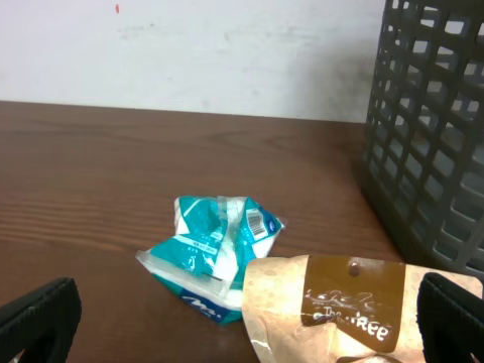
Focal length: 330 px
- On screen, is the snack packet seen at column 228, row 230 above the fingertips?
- Yes.
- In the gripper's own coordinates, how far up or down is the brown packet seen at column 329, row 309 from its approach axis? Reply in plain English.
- For the arm to point straight at the brown packet seen at column 329, row 309, its up/down shift in the tool frame is 107 millimeters down.
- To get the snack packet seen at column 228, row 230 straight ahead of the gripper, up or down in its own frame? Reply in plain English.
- In the gripper's own frame, the vertical direction toward the snack packet seen at column 228, row 230 is down.
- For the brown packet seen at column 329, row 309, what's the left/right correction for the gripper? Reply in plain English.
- The arm's lateral step to align the jaws with the brown packet seen at column 329, row 309 is 67 millimeters to the right.
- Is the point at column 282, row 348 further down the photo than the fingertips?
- Yes.
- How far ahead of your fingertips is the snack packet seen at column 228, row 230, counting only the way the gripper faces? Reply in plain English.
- In the gripper's forward direction, the gap from the tips to the snack packet seen at column 228, row 230 measures 155 millimeters.
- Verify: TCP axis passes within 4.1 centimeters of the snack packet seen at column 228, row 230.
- No
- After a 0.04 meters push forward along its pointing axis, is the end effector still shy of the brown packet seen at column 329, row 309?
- Yes
